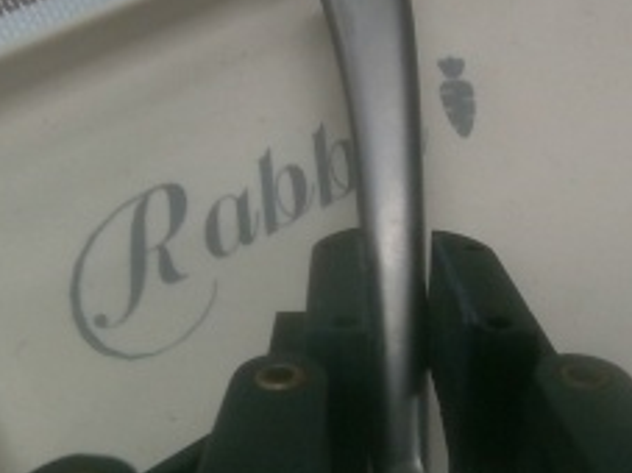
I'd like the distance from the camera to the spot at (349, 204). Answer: Looking through the camera, the spot at (349, 204) is about 5.3 inches away.
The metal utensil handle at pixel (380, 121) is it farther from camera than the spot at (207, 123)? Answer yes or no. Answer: No.
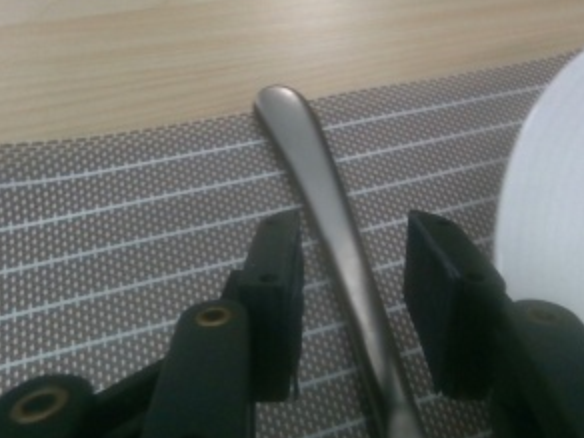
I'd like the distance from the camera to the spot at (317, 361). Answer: Looking through the camera, the spot at (317, 361) is about 4.6 inches away.
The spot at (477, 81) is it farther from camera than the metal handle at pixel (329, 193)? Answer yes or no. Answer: Yes.
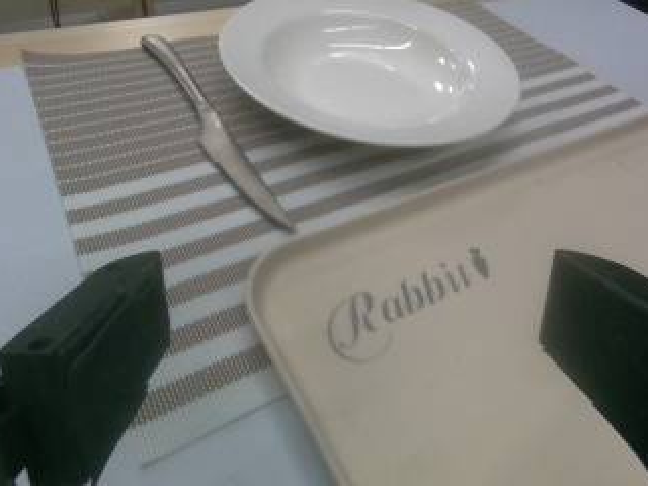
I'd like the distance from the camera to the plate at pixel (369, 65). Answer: Looking through the camera, the plate at pixel (369, 65) is about 13.9 inches away.
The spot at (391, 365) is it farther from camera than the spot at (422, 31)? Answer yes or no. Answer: No.
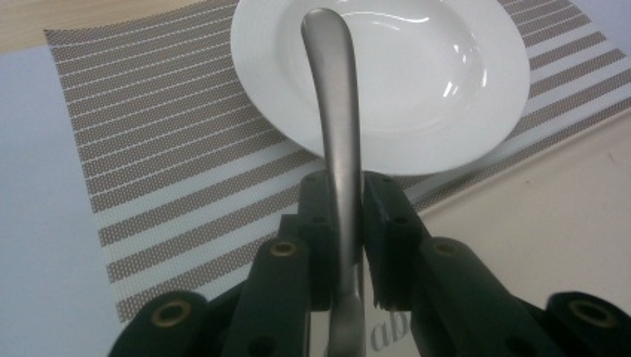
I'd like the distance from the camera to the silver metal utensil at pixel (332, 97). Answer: Looking through the camera, the silver metal utensil at pixel (332, 97) is about 3.8 inches away.
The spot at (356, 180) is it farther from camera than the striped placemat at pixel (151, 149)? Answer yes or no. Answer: No.
